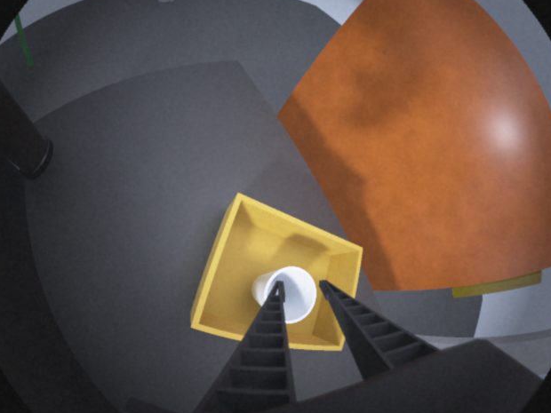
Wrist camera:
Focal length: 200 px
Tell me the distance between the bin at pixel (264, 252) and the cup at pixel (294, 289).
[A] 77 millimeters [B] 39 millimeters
[A] 77 millimeters
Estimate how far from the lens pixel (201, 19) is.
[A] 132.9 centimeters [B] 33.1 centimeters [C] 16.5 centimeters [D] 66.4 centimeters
[A] 132.9 centimeters
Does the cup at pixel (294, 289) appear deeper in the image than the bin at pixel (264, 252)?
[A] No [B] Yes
[A] No
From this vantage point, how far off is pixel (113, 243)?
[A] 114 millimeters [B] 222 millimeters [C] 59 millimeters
[B] 222 millimeters
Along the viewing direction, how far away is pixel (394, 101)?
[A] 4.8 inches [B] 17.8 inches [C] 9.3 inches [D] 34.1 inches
[B] 17.8 inches
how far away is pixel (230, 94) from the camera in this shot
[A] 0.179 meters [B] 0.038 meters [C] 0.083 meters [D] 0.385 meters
[D] 0.385 meters
